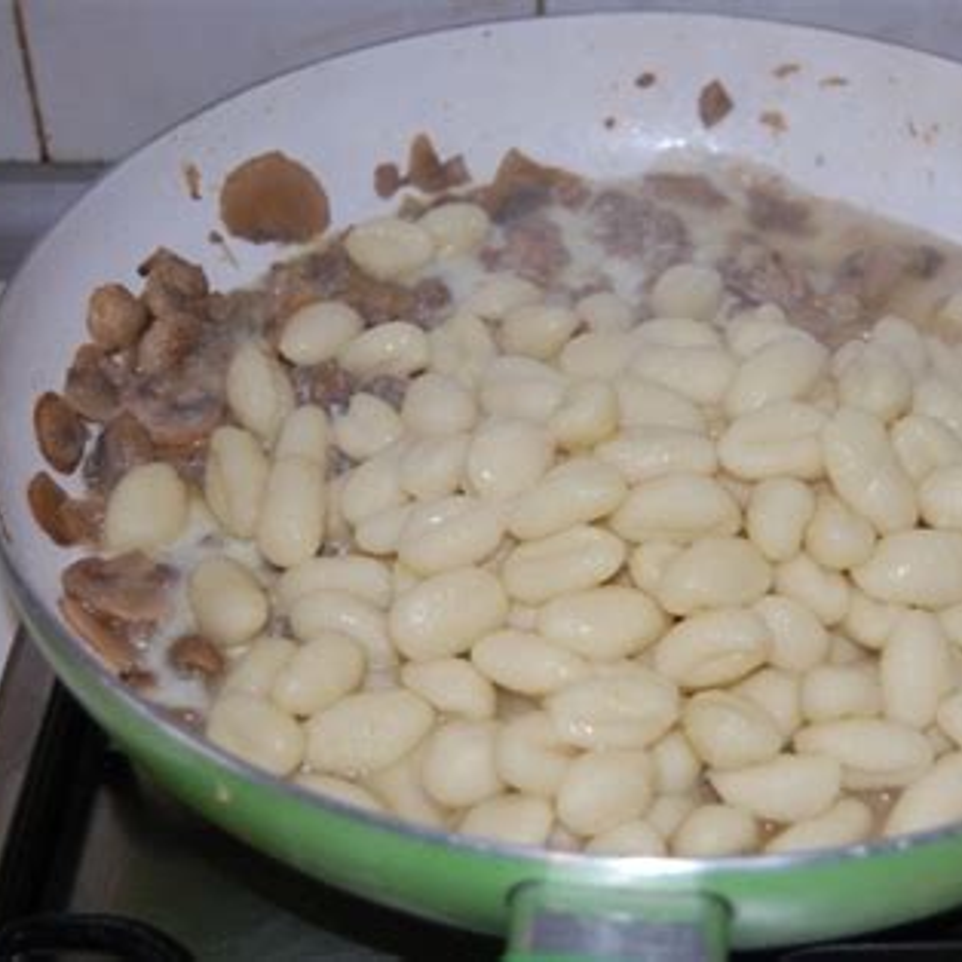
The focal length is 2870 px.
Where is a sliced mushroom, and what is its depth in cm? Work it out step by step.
Location: (121, 586)
Edges: (62, 577), (170, 592)
Size in the image = sqrt((170 - 62)**2 + (592 - 577)**2) = 109 px
True size ~ 2.2 cm
Distance from the camera = focal length * true size / size in the image = 2870 * 2.2 / 109 = 57.9 cm
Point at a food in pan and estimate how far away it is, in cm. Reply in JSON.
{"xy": [638, 522], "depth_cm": 58.0}
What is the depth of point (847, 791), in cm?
56.3
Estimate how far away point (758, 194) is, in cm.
71.1
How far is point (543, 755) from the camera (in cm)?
55.1
